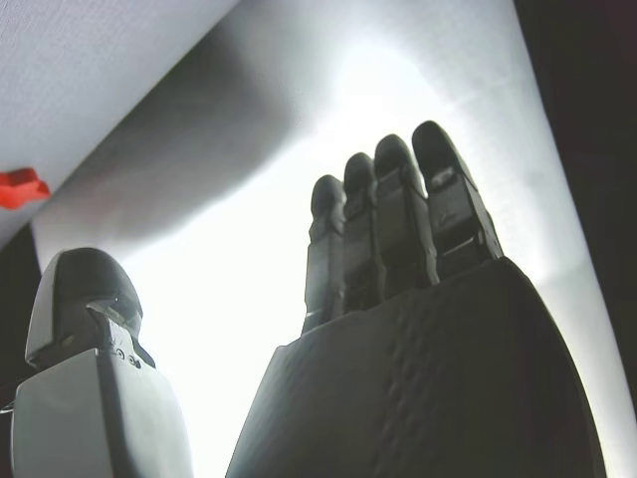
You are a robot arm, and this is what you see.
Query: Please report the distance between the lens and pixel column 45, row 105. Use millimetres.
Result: Approximately 218 millimetres
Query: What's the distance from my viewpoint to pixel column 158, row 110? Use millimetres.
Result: Approximately 303 millimetres
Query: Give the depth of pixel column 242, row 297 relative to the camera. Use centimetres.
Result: Approximately 30 centimetres
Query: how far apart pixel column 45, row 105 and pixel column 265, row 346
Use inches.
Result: Approximately 10 inches
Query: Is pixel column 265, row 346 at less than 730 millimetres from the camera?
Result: Yes
